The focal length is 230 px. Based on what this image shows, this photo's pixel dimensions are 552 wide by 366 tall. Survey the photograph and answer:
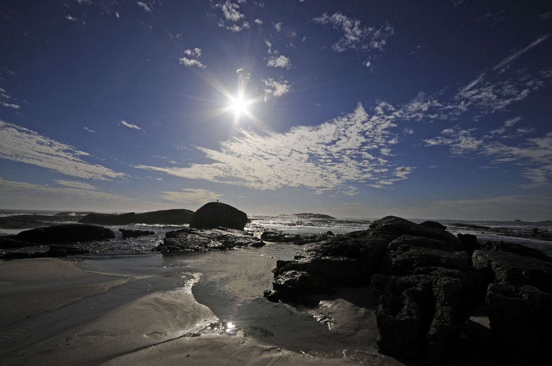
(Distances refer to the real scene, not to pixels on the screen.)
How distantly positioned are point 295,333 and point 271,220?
62.2 meters

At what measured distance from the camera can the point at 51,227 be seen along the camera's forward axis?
15555 mm

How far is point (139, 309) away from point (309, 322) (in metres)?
3.75

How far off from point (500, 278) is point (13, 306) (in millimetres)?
10576

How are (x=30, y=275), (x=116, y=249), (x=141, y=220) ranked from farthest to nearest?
(x=141, y=220), (x=116, y=249), (x=30, y=275)

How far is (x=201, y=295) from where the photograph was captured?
6.12m

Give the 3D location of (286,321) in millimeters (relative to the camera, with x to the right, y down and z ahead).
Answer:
(211, 2919, 4773)

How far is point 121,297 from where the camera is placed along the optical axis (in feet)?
18.7

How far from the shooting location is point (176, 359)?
334 cm

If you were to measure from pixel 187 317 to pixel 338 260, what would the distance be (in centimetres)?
448

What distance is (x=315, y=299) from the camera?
604 cm

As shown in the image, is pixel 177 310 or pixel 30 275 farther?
pixel 30 275

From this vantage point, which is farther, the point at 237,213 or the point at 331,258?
the point at 237,213

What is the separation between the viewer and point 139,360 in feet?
10.8

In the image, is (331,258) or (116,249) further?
(116,249)

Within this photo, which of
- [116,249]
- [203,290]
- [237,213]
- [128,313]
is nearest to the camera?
[128,313]

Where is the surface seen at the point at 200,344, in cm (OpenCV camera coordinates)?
(-125, 268, 375)

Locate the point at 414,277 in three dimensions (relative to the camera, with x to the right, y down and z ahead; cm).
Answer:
(301, 204, 492)

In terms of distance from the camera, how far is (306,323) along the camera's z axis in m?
4.73

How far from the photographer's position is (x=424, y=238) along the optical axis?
7.82 m

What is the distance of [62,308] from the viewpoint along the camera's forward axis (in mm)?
5020

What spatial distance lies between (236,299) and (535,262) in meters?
7.05

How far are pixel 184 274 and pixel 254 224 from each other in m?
35.0
